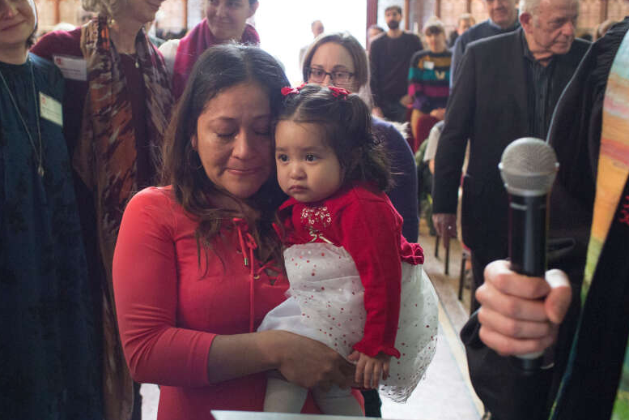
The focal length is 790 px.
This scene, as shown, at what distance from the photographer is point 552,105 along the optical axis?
3.39 meters

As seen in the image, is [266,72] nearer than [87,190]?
Yes

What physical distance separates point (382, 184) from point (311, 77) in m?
1.11

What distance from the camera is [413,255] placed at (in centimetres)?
174

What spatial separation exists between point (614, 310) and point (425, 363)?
31.8 inches

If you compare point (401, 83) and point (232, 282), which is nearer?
point (232, 282)

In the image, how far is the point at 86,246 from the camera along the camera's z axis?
8.68 ft

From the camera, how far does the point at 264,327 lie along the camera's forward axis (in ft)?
5.20

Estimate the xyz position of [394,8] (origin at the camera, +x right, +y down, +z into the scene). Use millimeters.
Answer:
(887, -2242, 8829)

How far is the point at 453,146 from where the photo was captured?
3.63 meters

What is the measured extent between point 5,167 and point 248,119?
94 cm

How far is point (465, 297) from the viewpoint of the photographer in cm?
564

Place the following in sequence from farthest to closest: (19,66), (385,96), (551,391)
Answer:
(385,96), (19,66), (551,391)

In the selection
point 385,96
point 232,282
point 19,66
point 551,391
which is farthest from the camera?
point 385,96

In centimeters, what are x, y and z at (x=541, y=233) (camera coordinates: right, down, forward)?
(23, 2, 83)

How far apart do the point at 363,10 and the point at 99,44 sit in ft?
30.1

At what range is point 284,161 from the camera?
1.64 meters

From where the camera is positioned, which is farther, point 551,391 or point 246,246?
point 246,246

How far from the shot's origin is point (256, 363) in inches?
59.3

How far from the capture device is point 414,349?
1.70 m

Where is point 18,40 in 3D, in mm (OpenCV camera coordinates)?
(-909, -519, 2344)

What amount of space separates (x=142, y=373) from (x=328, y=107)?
658 mm

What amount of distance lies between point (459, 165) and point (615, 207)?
2.74 metres
